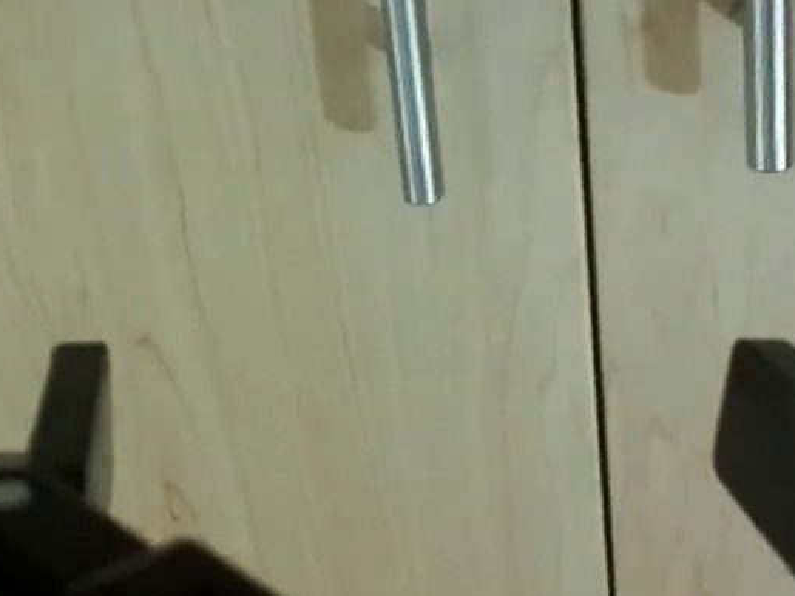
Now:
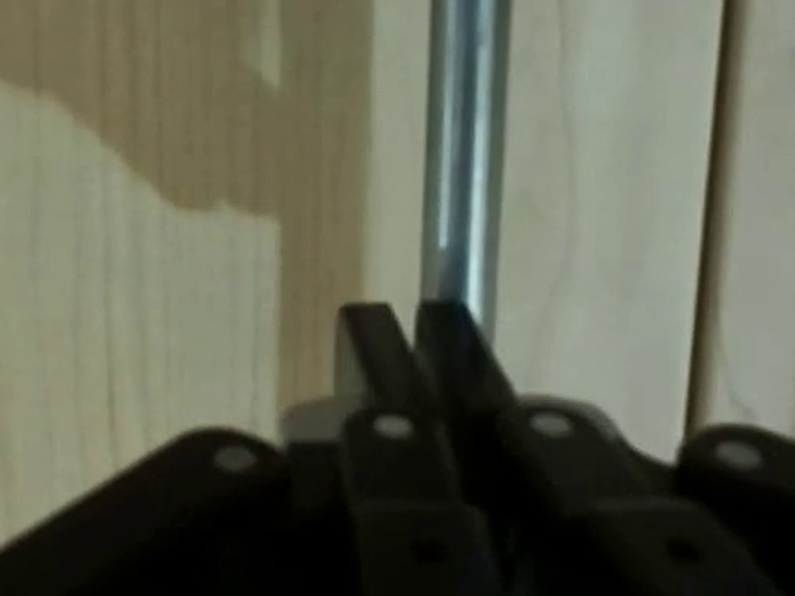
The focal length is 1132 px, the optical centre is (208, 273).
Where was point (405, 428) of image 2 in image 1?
on the gripper
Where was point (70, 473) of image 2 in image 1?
[186, 42]
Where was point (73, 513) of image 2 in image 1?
on the gripper
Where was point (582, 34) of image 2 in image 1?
out of view
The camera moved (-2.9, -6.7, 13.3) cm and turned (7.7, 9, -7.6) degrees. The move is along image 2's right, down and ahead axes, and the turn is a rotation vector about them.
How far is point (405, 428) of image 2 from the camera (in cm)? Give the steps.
Match in image 1: it moves with the camera, so can't triangulate
Depth ~ 12.8 cm
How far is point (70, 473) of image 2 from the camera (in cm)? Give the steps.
Match in image 1: (186, 42)
Lens distortion: small
Corrected for the turn = (186, 42) rotated by (-7.7, -9, 7.6) degrees = (29, 182)
Parallax in y = 182 - 473 = -291 px
Pixels from centre = 182 - 273 = -91 px
Depth = (focal length * move down - pixels from centre * move ahead) / parallax = (1132 * (-6.7) - (-91) * 13.3) / (-291) = (-7584.4 - (-1210.3)) / (-291) = -6374.1 / (-291) = 21.9 cm
